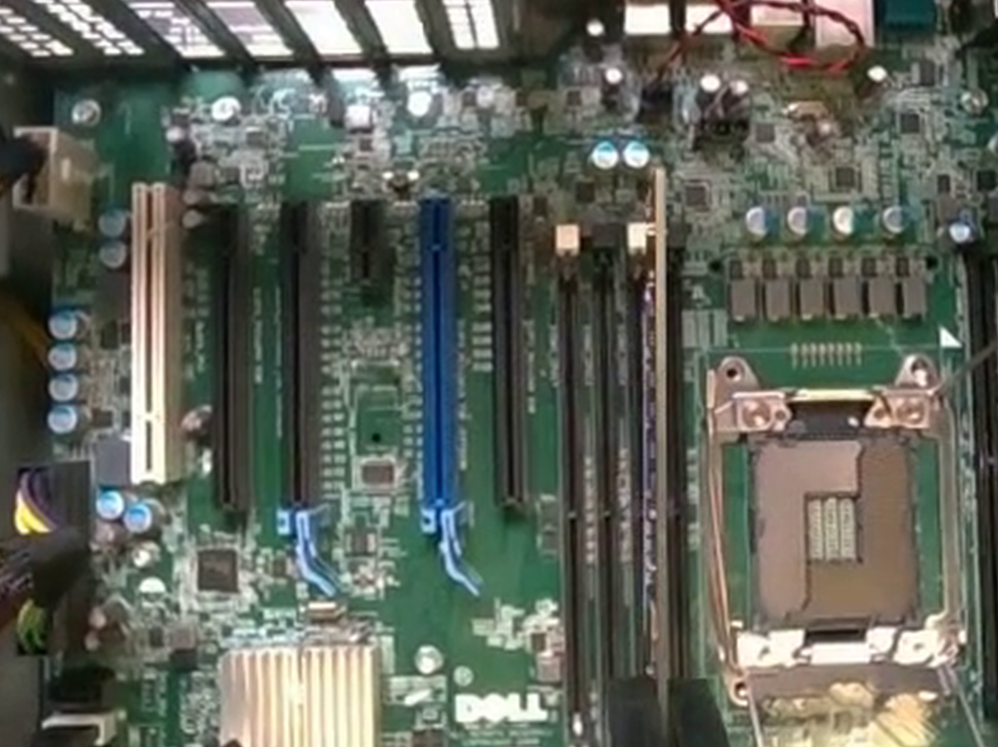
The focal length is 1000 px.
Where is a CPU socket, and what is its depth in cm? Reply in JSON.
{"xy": [824, 527], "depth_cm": 29.9}
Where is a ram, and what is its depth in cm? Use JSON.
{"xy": [657, 457], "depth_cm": 29.4}
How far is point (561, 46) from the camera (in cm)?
30.7
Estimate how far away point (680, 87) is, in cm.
30.6
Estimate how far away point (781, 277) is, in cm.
30.3
